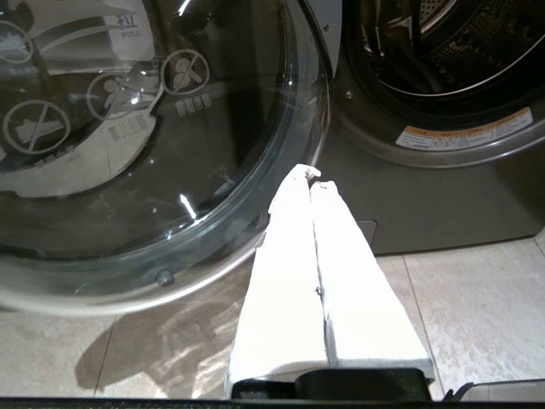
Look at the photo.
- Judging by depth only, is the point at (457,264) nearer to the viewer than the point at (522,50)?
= No.
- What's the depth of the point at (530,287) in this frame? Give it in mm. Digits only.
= 812
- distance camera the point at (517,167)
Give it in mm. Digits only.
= 699
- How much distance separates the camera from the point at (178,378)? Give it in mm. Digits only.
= 723
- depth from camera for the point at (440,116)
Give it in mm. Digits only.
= 640
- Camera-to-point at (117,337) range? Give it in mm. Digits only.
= 785
